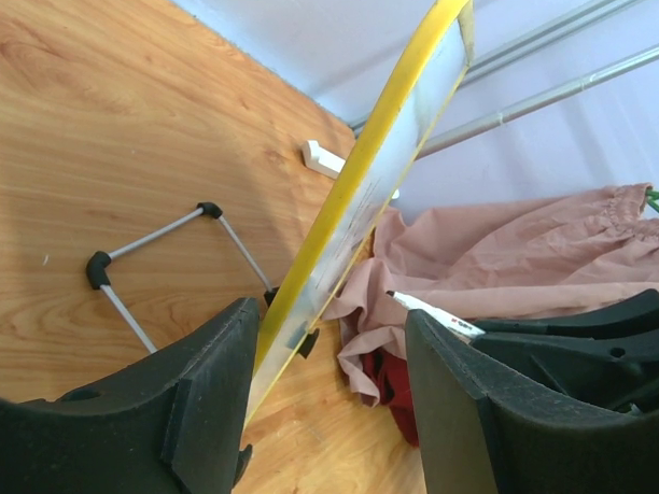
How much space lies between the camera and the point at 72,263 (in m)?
0.278

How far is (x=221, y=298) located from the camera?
1.271ft

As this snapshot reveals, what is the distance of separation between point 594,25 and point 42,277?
0.911 m

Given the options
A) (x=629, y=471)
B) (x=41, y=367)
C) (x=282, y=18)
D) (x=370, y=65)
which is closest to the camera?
(x=629, y=471)

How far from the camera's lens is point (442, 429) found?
0.317 feet

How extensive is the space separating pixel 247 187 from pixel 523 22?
24.16 inches

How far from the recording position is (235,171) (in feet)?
1.582

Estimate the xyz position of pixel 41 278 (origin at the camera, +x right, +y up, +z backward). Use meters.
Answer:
(-0.160, -0.017, -0.257)

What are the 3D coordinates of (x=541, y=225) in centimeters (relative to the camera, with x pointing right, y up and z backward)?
(32.1, 3.2, -70.1)

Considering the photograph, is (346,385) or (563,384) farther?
(346,385)

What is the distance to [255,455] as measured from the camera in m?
0.354

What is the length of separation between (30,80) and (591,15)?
852 millimetres

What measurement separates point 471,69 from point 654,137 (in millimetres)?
330

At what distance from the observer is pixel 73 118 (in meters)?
0.317

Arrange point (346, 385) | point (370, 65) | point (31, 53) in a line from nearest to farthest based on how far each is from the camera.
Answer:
point (31, 53), point (346, 385), point (370, 65)

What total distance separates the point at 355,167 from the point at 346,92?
735 mm

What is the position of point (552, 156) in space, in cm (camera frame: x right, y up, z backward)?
(39.9, 16.1, -82.6)

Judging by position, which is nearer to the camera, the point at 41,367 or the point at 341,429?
the point at 41,367

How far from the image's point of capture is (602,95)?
31.29 inches

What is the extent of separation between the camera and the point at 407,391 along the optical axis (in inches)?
22.53

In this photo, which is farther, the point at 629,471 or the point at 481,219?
the point at 481,219

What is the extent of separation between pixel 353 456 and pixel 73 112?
405 millimetres

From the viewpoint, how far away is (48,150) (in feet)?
0.954
